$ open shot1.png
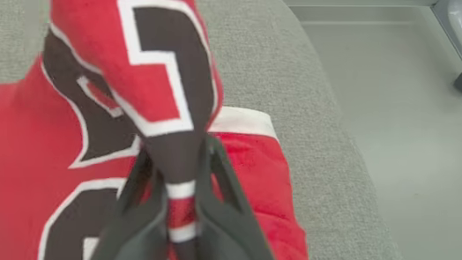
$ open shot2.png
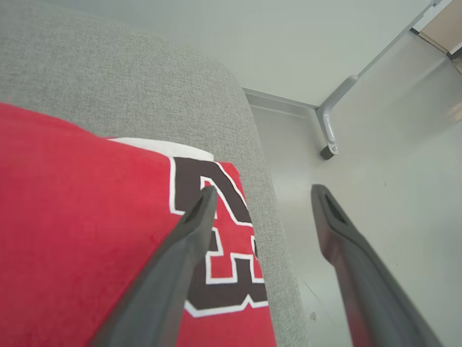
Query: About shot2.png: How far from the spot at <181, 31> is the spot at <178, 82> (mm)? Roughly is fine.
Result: 403 mm
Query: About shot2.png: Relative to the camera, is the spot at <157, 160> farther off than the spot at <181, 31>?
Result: No
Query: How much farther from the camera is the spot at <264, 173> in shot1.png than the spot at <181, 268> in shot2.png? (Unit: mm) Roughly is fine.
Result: 202 mm
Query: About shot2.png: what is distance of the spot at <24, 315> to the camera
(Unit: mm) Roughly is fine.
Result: 100 mm
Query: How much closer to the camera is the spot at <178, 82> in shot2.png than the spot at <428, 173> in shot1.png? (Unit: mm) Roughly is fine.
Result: 498 mm
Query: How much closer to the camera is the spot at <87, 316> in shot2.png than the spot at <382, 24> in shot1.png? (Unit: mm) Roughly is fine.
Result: 867 mm
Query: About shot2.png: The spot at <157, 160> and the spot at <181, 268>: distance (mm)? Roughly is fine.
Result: 105 mm
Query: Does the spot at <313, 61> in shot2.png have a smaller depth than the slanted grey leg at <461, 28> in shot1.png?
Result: Yes
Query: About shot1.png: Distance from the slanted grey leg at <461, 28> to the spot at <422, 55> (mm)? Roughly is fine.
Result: 99 mm
